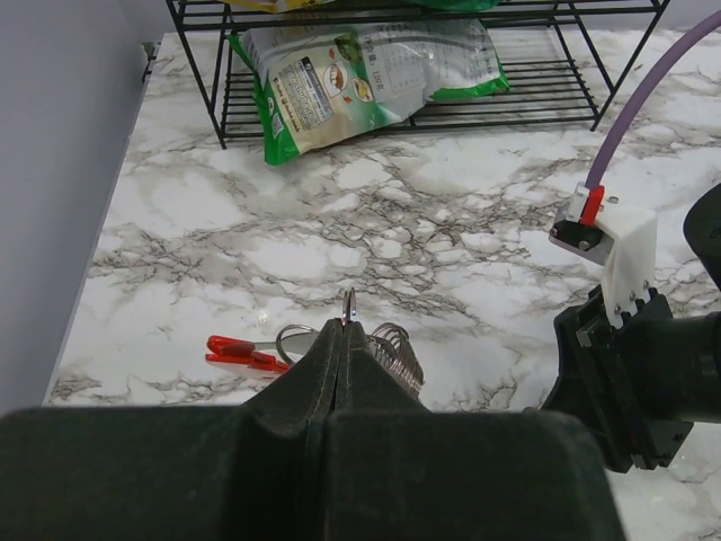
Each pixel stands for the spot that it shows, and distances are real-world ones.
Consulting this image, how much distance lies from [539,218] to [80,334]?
17.82 inches

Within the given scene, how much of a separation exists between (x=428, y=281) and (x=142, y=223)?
0.969ft

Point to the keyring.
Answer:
(241, 352)

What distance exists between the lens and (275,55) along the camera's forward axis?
428 mm

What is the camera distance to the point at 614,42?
0.581 metres

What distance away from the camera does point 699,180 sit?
47.2cm

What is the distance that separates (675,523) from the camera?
324 mm

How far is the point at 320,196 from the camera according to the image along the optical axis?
464 millimetres

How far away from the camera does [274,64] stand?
0.427 metres

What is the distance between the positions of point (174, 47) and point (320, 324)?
17.43 inches

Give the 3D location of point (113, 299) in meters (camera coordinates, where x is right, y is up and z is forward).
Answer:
(-0.234, -0.022, 0.410)

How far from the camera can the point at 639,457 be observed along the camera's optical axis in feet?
0.829

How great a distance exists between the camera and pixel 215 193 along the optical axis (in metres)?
0.467

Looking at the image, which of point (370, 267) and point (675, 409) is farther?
point (370, 267)

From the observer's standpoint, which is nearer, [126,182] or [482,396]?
[482,396]

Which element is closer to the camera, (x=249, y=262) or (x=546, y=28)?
(x=249, y=262)

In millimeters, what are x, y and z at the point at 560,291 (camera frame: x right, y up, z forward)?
(185, -14, 412)

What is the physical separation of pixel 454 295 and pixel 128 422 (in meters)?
0.390
